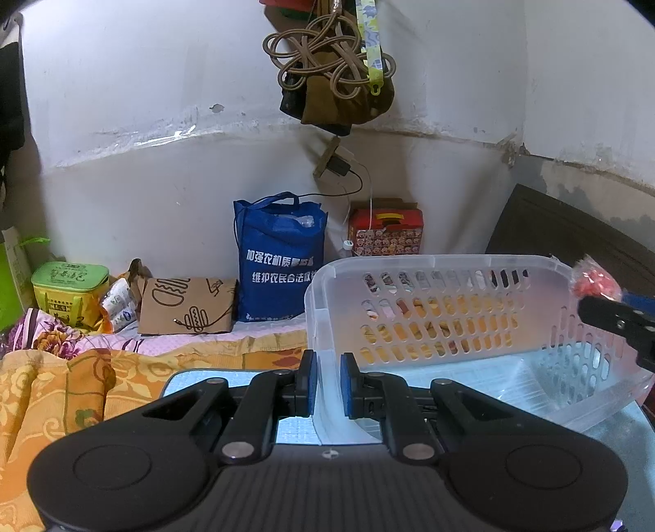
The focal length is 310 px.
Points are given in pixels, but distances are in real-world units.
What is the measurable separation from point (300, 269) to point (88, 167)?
724 millimetres

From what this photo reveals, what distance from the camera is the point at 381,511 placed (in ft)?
0.138

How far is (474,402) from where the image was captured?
79mm

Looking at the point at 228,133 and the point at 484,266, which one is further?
the point at 228,133

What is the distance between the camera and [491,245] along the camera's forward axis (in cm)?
114.4

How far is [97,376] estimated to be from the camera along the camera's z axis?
521 millimetres

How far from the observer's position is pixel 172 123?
0.666 m

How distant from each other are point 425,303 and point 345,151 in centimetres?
70.1

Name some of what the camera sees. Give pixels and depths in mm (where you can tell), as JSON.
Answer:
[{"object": "red patterned box", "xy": [387, 237], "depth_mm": 987}, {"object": "green tin", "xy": [69, 286], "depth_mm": 643}, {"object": "blue table", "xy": [200, 375]}, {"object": "bagged snack", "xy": [593, 280]}, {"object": "orange blanket", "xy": [61, 388]}, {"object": "clear plastic basket", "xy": [450, 303]}]

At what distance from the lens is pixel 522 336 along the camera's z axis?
0.288 metres

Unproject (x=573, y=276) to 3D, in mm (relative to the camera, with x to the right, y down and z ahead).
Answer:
(246, -15, 233)

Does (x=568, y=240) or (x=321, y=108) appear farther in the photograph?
(x=568, y=240)

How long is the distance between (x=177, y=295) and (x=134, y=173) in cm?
39.6

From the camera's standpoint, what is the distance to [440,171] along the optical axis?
0.970m

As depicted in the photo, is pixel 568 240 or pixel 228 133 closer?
pixel 228 133

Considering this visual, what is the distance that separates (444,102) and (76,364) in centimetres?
131.3

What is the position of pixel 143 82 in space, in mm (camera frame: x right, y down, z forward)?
(-506, -572, 575)

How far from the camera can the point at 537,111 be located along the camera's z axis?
85.2 centimetres
